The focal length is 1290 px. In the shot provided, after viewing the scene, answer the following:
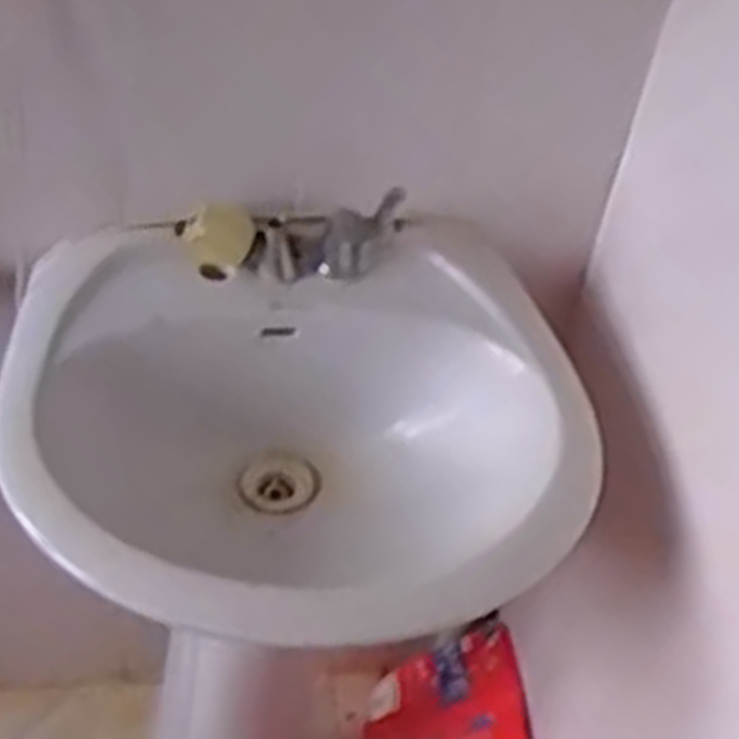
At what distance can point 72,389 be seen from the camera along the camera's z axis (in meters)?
1.076

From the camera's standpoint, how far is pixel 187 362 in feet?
3.664

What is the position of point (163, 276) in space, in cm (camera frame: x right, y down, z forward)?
(-18.2, -8.2, 113.2)

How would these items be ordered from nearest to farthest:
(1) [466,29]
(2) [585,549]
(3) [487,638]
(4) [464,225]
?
(1) [466,29]
(4) [464,225]
(2) [585,549]
(3) [487,638]

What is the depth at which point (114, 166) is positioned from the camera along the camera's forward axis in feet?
3.786

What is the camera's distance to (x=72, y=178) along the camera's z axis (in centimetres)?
115.4

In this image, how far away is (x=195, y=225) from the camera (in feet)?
3.753

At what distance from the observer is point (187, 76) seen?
109.7cm

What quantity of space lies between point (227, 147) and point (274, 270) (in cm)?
11.9

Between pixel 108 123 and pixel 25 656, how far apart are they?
0.809m

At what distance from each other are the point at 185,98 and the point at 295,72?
98 mm

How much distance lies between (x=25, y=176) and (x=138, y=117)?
11.8cm

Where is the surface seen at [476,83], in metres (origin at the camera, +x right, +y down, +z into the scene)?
(0.092, -0.247, 1.131)

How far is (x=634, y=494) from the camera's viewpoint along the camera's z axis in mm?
1317

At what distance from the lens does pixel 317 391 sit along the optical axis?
3.780ft

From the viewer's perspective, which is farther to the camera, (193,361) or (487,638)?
(487,638)

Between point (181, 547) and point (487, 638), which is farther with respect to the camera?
point (487, 638)

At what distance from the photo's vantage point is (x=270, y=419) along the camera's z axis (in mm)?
1150

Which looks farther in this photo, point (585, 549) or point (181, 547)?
point (585, 549)

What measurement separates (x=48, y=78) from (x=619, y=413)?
0.639m

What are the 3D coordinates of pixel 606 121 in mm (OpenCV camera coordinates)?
(209, -220, 1166)

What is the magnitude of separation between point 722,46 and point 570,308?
0.331 metres

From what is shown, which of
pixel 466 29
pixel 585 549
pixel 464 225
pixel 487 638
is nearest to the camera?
pixel 466 29
